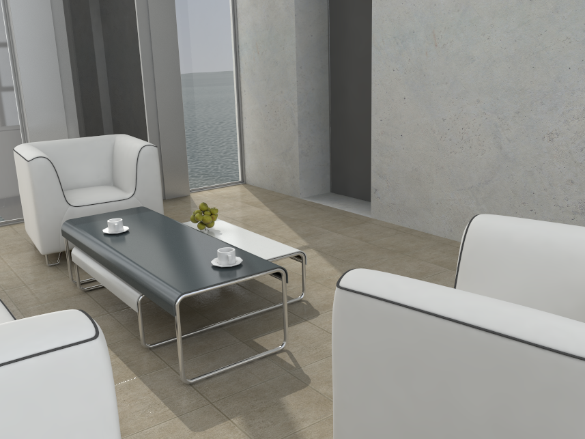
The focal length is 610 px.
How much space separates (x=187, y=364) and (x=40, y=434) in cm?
131

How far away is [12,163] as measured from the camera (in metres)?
4.75

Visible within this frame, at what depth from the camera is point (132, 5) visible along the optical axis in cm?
500

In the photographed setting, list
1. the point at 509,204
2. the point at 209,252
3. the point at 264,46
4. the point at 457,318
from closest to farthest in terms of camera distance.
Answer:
the point at 457,318
the point at 209,252
the point at 509,204
the point at 264,46

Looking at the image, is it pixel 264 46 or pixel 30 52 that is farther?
pixel 264 46

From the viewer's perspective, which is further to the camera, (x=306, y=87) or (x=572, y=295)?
(x=306, y=87)

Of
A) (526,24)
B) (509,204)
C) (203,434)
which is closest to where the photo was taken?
(203,434)

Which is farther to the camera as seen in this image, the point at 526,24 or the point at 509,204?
the point at 509,204

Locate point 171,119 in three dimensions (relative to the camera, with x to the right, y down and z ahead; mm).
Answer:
(-1078, -888, 5377)

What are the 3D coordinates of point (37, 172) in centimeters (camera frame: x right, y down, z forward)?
(-153, -28, 361)

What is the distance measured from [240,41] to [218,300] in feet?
10.7

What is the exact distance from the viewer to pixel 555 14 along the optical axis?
10.6 feet

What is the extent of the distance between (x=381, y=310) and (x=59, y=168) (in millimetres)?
3343

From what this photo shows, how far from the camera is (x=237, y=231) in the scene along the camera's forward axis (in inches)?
136

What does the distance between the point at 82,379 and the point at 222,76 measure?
188 inches

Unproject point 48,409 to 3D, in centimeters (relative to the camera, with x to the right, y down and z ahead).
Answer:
(-50, 39, 123)

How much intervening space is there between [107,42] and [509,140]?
128 inches

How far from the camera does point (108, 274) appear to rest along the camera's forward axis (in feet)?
9.36

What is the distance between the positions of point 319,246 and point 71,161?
6.01 ft

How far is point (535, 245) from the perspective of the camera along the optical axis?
1.83 m

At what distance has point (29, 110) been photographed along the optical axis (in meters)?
4.65

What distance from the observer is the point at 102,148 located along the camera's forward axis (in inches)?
170

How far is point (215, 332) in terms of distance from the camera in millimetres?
2807
